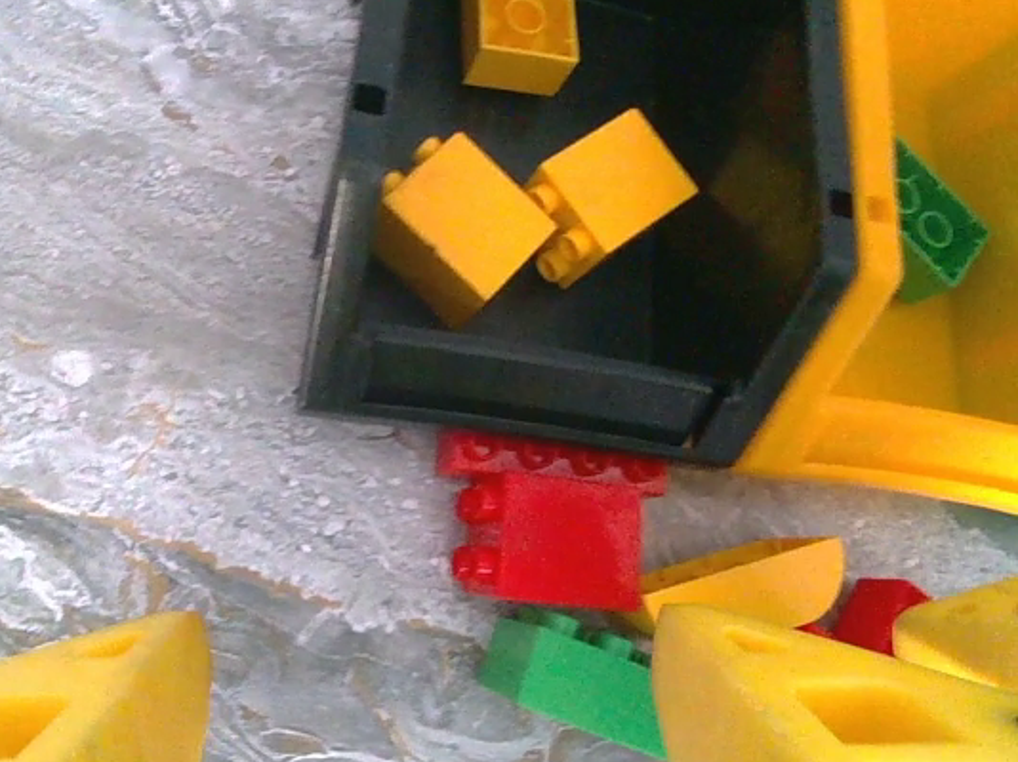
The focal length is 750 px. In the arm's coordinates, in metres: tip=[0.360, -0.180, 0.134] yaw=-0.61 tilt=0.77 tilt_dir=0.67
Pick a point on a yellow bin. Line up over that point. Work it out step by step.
Yellow bin: pixel (875, 425)
Going straight down, the gripper lands at: (314, 615)
Gap right in the image ≈ 0.146 m
Gap up in the image ≈ 0.050 m
Image right, in the arm's axes = (cos(yaw), sin(yaw)) = (cos(-0.61), sin(-0.61)) = (0.820, -0.573)
Image up, in the arm's axes = (-sin(yaw), cos(yaw)) = (0.573, 0.820)
Move = gap right * image right + gap up * image up = 0.146 * (0.820, -0.573) + 0.050 * (0.573, 0.820) = (0.148, -0.043) m
Target = tip + move = (0.360, -0.180) + (0.148, -0.043) = (0.508, -0.223) m
Length of the move = sqrt(0.148^2 + (-0.043)^2) = 0.154 m
Lined up already (within 0.02 m)? 0.154 >= 0.02, so no
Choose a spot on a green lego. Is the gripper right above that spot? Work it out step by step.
Green lego: pixel (580, 677)
Going straight down, the gripper lands at: (314, 615)
Gap right in the image ≈ 0.062 m
Gap up in the image ≈ -0.014 m
Image right, in the arm's axes = (cos(yaw), sin(yaw)) = (cos(-0.61), sin(-0.61)) = (0.820, -0.573)
Image up, in the arm's axes = (-sin(yaw), cos(yaw)) = (0.573, 0.820)
Move = gap right * image right + gap up * image up = 0.062 * (0.820, -0.573) + (-0.014) * (0.573, 0.820) = (0.043, -0.047) m
Target = tip + move = (0.360, -0.180) + (0.043, -0.047) = (0.403, -0.227) m
Length of the move = sqrt(0.043^2 + (-0.047)^2) = 0.064 m
Lined up (within 0.02 m)? 0.064 >= 0.02, so no
